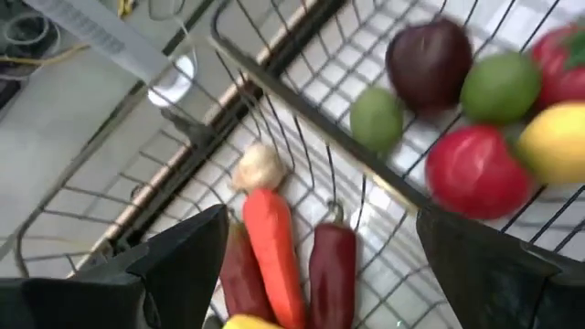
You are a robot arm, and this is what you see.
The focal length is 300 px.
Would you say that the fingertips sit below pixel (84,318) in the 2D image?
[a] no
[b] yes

a

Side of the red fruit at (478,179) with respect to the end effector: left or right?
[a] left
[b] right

b

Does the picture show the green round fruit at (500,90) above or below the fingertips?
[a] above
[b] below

a

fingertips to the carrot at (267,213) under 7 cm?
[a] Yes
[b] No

b

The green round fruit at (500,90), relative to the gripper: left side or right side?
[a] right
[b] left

a

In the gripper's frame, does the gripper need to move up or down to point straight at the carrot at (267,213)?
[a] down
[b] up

a

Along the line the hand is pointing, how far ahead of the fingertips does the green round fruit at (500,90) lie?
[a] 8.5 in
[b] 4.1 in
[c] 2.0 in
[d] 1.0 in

b

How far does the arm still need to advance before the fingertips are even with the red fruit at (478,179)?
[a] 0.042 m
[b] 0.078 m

b

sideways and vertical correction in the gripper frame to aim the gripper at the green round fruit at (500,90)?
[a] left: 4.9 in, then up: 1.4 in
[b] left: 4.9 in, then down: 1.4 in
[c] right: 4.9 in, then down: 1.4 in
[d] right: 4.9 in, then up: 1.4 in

d

